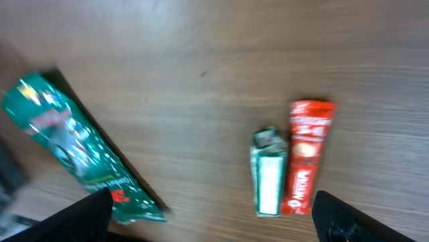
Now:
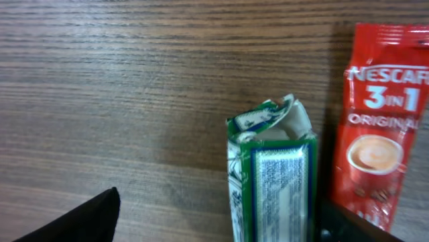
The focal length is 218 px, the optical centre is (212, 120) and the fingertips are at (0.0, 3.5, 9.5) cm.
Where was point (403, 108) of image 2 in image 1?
[317, 134]
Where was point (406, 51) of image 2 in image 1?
[317, 111]
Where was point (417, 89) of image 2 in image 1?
[323, 126]
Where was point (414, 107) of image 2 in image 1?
[322, 133]
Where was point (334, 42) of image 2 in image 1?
[287, 102]
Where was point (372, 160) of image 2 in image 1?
[304, 152]
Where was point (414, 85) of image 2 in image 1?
[322, 125]
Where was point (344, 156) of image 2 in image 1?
[292, 150]
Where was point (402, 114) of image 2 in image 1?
[317, 136]
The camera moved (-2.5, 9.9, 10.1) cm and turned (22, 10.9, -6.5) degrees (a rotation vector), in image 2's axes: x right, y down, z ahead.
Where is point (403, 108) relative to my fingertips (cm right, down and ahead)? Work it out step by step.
Match in image 1: (317, 134)
Lens distortion: small
Without the rotation = (317, 134) rotated by (-22, -10.9, 6.5) degrees = (271, 231)
Shift in x = 271 − 403 = -132 px
Pixels from centre = 271 − 212 = 59 px
Depth = (focal length × move right − pixels from centre × move ahead) / shift = (218 × (-2.5) − 59 × 10.1) / (-132) = (-545 − 595.9) / (-132) = -1140.9 / (-132) = 8.6 cm
Right of the camera = (x − centre x) × depth / focal length = (403 − 212) × 8.6 / 218 = 7.5 cm
Down from the camera = (y − centre y) × depth / focal length = (108 − 120) × 8.6 / 218 = -0.5 cm
Offset = (right, down, depth) − fingertips = (7.5, -0.5, 8.6) − (0.0, 3.5, 9.5) = (7.5, -4.0, -0.9) cm
Between the fingers? no
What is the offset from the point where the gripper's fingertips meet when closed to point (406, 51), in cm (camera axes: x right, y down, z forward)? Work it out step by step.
Match in image 1: (317, 111)
Lens distortion: small
Without the rotation = (317, 111) rotated by (-22, -10.9, 6.5) degrees = (270, 205)
Shift in y = 205 − 51 = 154 px
Pixels from centre = 205 − 120 = 85 px
Depth = (focal length × move down − pixels from centre × move ahead) / shift = (218 × 9.9 − 85 × 10.1) / 154 = (2158.2 − 858.5) / 154 = 1299.7 / 154 = 8.4 cm
Right of the camera = (x − centre x) × depth / focal length = (406 − 212) × 8.4 / 218 = 7.5 cm
Down from the camera = (y − centre y) × depth / focal length = (51 − 120) × 8.4 / 218 = -2.7 cm
Offset = (right, down, depth) − fingertips = (7.5, -2.7, 8.4) − (0.0, 3.5, 9.5) = (7.5, -6.2, -1.1) cm
Between the fingers? no
